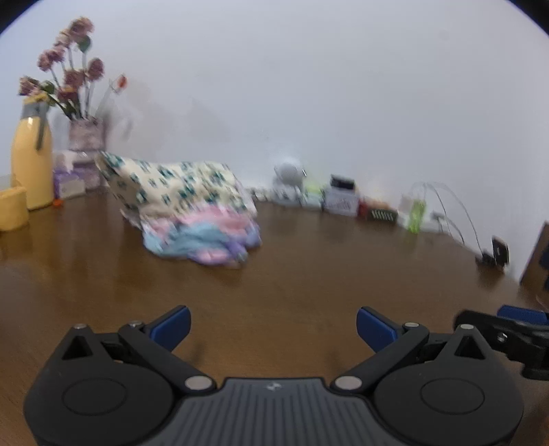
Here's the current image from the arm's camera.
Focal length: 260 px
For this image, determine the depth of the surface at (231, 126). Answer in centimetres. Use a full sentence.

From the viewpoint of this photo, the surface at (231, 126) is 69.2 centimetres away.

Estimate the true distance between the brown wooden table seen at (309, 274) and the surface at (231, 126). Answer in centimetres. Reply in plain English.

Straight-line distance, the brown wooden table seen at (309, 274) to the surface at (231, 126): 56.0 centimetres.

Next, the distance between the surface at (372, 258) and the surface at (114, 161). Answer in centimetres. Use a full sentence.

Between the surface at (372, 258) and the surface at (114, 161), the distance is 44.8 centimetres.

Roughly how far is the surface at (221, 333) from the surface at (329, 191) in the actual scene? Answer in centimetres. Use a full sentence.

In the real scene, the surface at (221, 333) and the surface at (329, 191) are separated by 57.9 centimetres, point to point.

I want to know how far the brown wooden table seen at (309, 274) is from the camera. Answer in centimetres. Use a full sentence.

The brown wooden table seen at (309, 274) sits 34.0 centimetres from the camera.

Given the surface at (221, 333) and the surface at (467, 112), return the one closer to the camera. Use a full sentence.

Of the two, the surface at (221, 333) and the surface at (467, 112), the one nearest the camera is the surface at (221, 333).

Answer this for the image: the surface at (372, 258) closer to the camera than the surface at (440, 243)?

yes

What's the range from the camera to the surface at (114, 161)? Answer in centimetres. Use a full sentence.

The camera sees the surface at (114, 161) at a depth of 30.9 centimetres.

